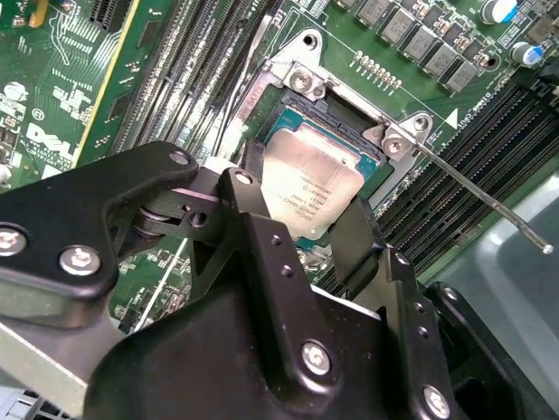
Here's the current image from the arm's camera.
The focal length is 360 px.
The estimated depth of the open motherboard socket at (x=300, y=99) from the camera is 14.3 centimeters.
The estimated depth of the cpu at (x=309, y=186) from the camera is 15.3 centimeters.
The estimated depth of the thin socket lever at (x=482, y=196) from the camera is 10.9 centimeters.
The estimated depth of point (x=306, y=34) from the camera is 13.3 centimeters.
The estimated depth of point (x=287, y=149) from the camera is 14.5 centimeters.
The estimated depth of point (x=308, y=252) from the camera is 18.0 centimeters.
